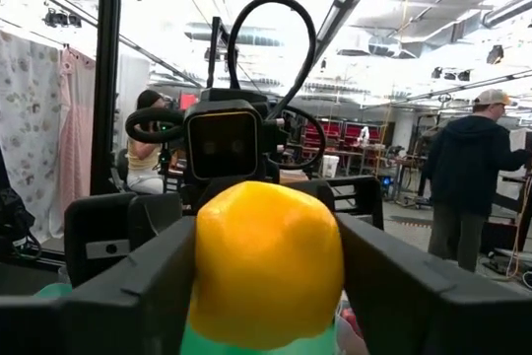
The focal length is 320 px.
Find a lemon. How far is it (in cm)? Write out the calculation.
Location: (270, 261)
Opposite edges: (195, 265), (343, 282)
Span in pixels = √((343 - 195)² + (282 - 265)²) = 149 px
Physical span ≈ 4.2 cm
Depth = focal length · physical span / span in pixels = 320 · 4.2 / 149 = 9.0 cm
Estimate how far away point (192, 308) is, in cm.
9.6
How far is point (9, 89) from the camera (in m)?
2.281
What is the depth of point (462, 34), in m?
4.038
